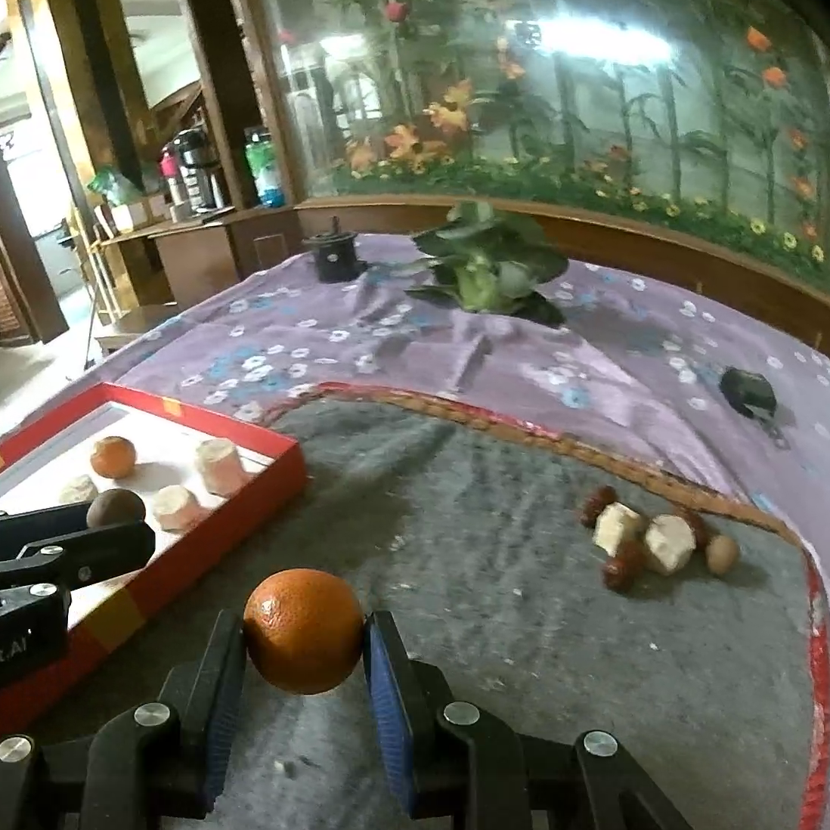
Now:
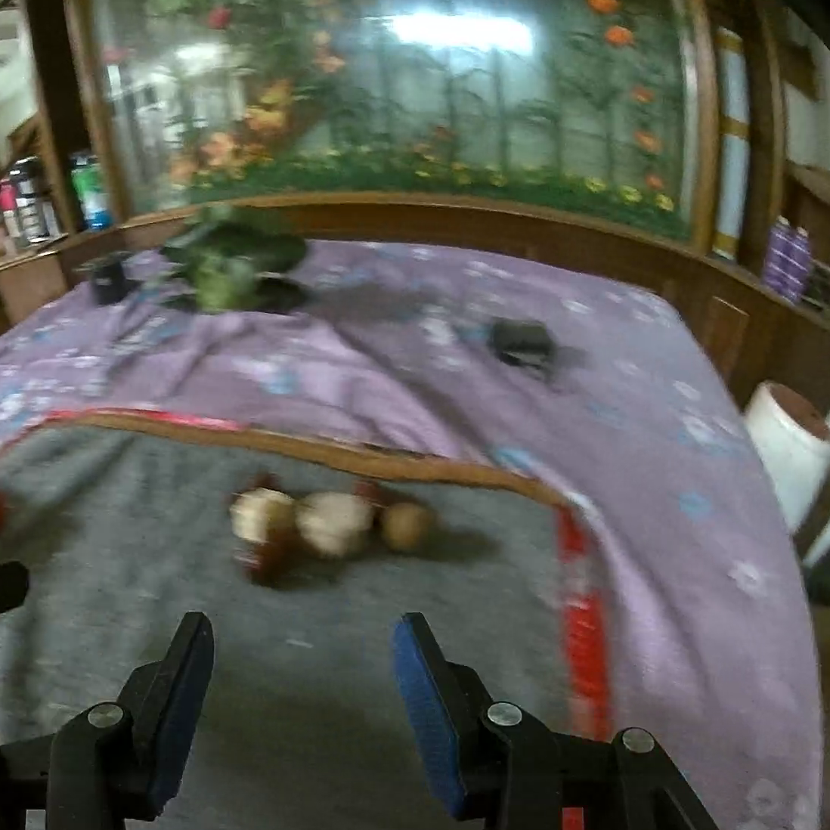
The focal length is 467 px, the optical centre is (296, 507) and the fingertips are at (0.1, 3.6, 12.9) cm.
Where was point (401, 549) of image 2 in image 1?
[715, 573]
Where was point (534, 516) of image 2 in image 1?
[789, 557]
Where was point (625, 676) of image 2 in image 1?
out of view
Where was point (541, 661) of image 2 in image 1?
[797, 673]
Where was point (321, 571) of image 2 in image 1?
[660, 585]
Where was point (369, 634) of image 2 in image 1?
[700, 643]
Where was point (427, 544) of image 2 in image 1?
[729, 570]
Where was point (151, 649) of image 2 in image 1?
[522, 645]
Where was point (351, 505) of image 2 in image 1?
[687, 529]
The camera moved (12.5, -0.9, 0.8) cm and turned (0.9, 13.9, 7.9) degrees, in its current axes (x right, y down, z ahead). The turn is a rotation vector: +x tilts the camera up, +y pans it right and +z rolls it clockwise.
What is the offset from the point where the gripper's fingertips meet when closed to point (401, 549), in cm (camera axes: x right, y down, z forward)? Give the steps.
In image 1: (715, 573)
Lens distortion: too large to triangulate
Estimated depth ≈ 20.2 cm
Right of the camera = (x - centre x) × depth / focal length = (401 - 296) × 20.2 / 467 = 4.5 cm
Down from the camera = (y - centre y) × depth / focal length = (549 - 507) × 20.2 / 467 = 1.8 cm
Offset = (right, down, depth) - fingertips = (4.5, 1.8, 20.2) - (0.1, 3.6, 12.9) = (4.4, -1.8, 7.3) cm
Would the fingertips close on that exact spot? no
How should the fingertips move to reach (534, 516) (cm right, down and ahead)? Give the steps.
In image 1: (789, 557)
Lens distortion: too large to triangulate
Estimated depth ≈ 20.1 cm
Right of the camera ≈ 11.2 cm
Down from the camera ≈ 0.4 cm
Offset = (right, down, depth) - fingertips = (11.2, 0.4, 20.1) - (0.1, 3.6, 12.9) = (11.1, -3.2, 7.2) cm
Would the fingertips close on that exact spot? no
